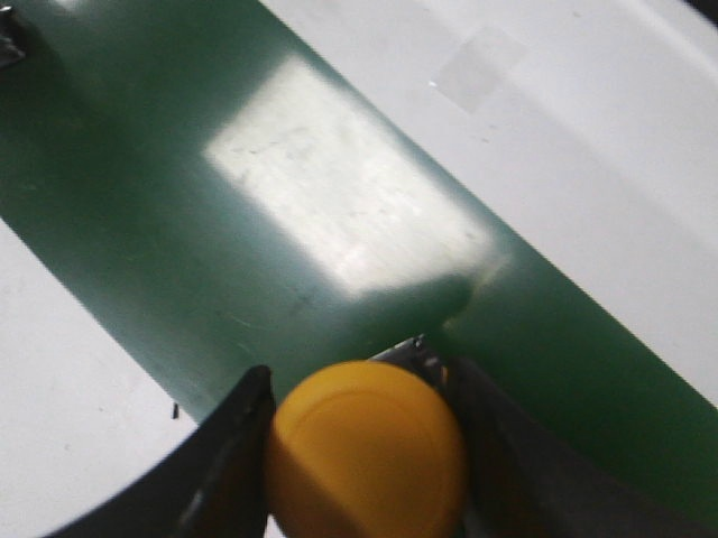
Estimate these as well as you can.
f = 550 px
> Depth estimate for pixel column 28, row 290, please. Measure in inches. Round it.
approximately 12 in
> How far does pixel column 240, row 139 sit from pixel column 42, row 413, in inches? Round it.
approximately 8 in
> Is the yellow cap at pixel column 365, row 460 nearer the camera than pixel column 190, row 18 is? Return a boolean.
true
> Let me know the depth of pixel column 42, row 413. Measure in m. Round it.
approximately 0.31 m
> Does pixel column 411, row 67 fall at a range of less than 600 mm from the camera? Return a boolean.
true
